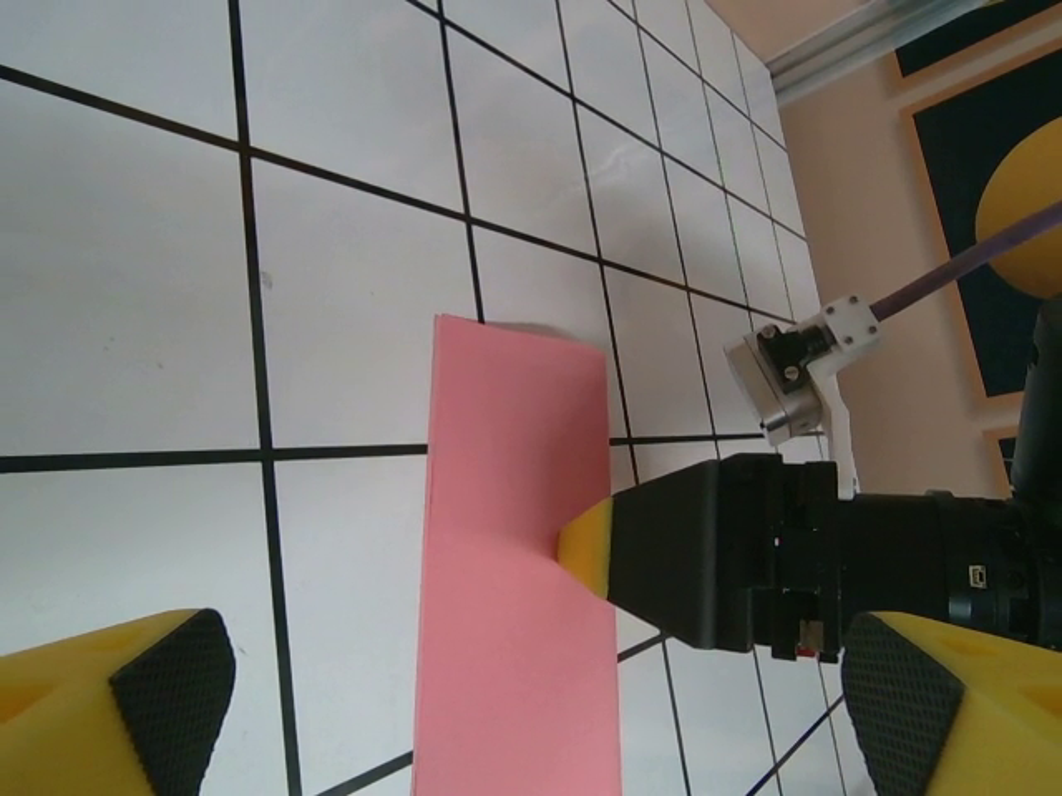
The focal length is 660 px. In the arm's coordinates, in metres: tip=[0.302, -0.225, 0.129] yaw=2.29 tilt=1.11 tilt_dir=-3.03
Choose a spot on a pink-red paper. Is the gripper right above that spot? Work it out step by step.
Pink-red paper: at (518, 692)
Going straight down, the gripper lands at: (184, 641)
Gap right in the image ≈ 0.127 m
Gap up in the image ≈ -0.017 m
Image right, in the arm's axes = (cos(yaw), sin(yaw)) = (cos(2.29), sin(2.29)) = (-0.659, 0.752)
Image up, in the arm's axes = (-sin(yaw), cos(yaw)) = (-0.752, -0.659)
Move = gap right × image right + gap up × image up = 0.127 × (-0.659, 0.752) + (-0.017) × (-0.752, -0.659) = (-0.071, 0.107) m
Target = tip + move = (0.302, -0.225) + (-0.071, 0.107) = (0.231, -0.118) m
Length of the move = √((-0.071)² + 0.107²) = 0.128 m
Lined up (within 0.02 m)? 0.128 ≥ 0.02, so no
